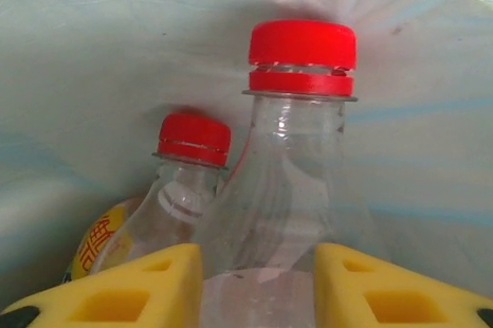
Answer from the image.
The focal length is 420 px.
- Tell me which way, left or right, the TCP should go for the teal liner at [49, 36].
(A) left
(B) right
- (A)
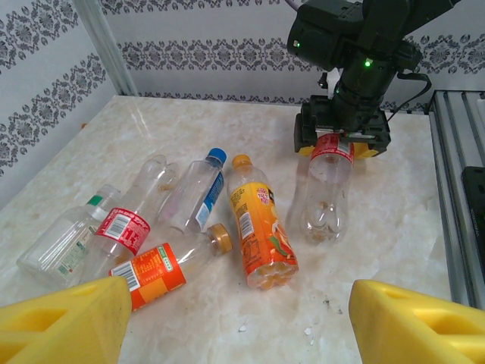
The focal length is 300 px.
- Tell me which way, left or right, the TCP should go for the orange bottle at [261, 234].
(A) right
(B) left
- (A)
